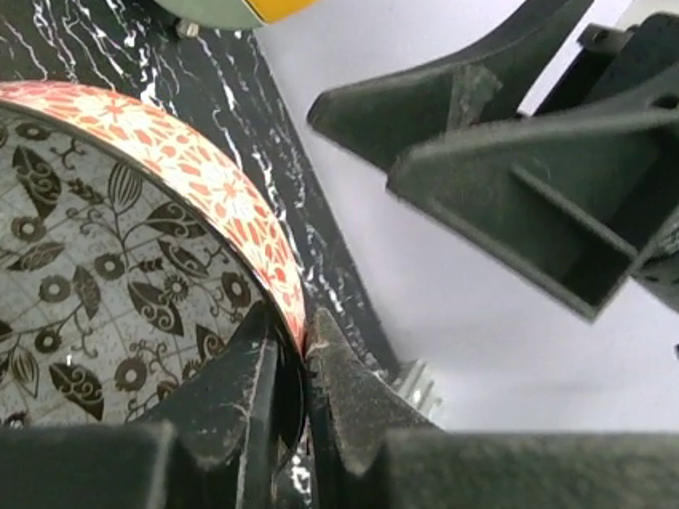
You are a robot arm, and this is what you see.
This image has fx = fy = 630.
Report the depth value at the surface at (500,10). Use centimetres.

69.9

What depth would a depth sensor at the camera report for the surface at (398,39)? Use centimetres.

74.5

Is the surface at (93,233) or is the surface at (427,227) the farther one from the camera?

surface at (427,227)

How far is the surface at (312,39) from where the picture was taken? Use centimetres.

77.9

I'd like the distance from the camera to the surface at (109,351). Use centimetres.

17.7

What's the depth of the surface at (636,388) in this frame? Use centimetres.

79.9

